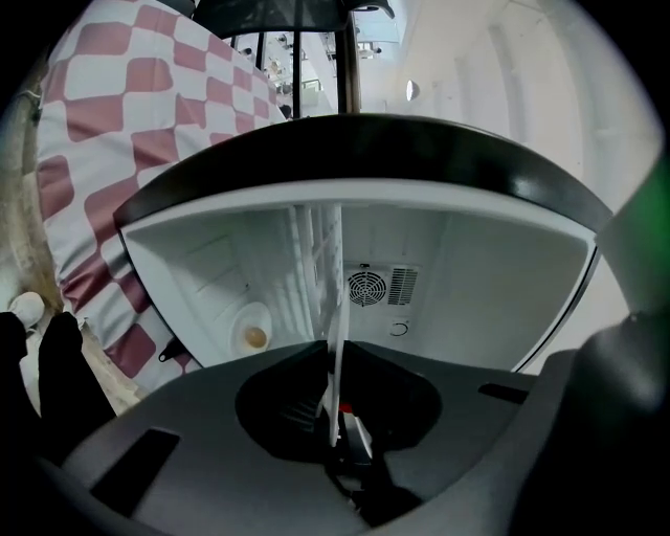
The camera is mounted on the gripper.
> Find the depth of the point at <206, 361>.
I'd estimate 8.0 in.
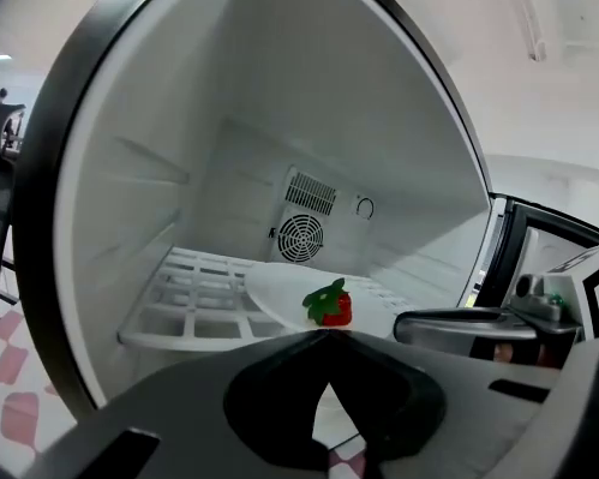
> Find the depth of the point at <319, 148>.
I'd estimate 9.0 in.
